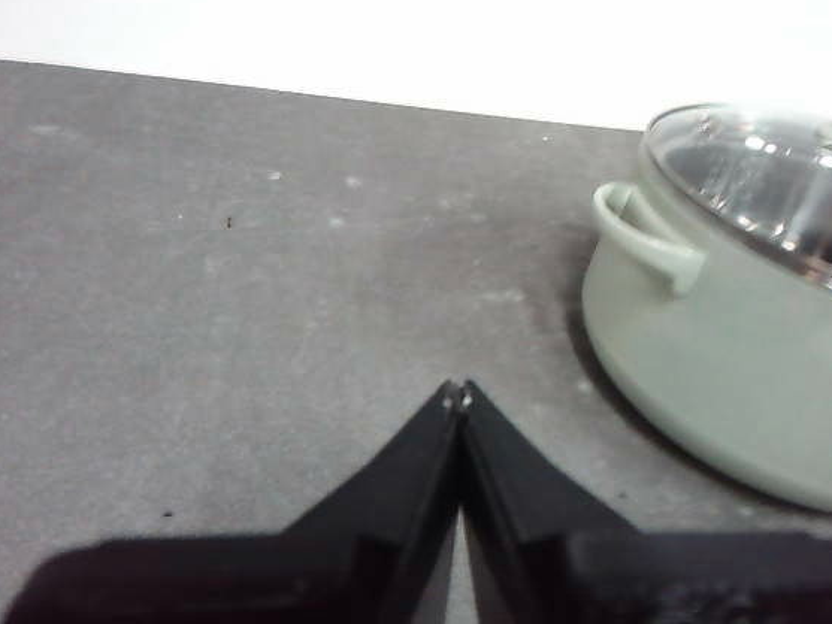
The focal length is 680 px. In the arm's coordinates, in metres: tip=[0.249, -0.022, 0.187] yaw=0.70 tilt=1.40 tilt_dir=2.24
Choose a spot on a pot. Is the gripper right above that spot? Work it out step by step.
Pot: at (753, 287)
Spot straight below the gripper: below the picture
Offset right in the picture: about 0.146 m
Offset up in the picture: about 0.162 m
Picture right, in the arm's axes = (cos(yaw), sin(yaw)) = (cos(0.70), sin(0.70)) = (0.765, 0.644)
Picture up, in the arm's axes = (-sin(yaw), cos(yaw)) = (-0.644, 0.765)
Move = offset right * picture right + offset up * picture up = 0.146 * (0.765, 0.644) + 0.162 * (-0.644, 0.765) = (0.007, 0.218) m
Target = tip + move = (0.249, -0.022) + (0.007, 0.218) = (0.256, 0.196) m
Length of the move = sqrt(0.007^2 + 0.218^2) = 0.218 m
Lined up (within 0.02 m)? 0.218 >= 0.02, so no
